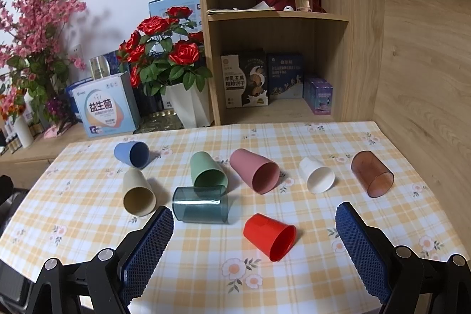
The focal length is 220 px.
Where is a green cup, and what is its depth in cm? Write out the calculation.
Location: (205, 163)
Endpoints: (190, 168), (222, 170)
Size in pixels = √((222 - 190)² + (170 - 168)²) = 32 px
Physical size ≈ 6.8 cm
Distance from the camera = focal length · physical size / size in pixels = 220 · 6.8 / 32 = 46.8 cm
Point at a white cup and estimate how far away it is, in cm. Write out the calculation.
Location: (318, 176)
Endpoints: (306, 184), (324, 165)
Size in pixels = √((324 - 306)² + (184 - 165)²) = 26 px
Physical size ≈ 5.4 cm
Distance from the camera = focal length · physical size / size in pixels = 220 · 5.4 / 26 = 45.7 cm
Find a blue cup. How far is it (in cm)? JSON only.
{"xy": [134, 153], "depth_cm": 53.5}
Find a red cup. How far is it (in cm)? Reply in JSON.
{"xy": [273, 237], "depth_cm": 29.8}
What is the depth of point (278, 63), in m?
0.868
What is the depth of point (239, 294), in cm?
27.8
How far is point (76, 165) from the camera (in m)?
0.577
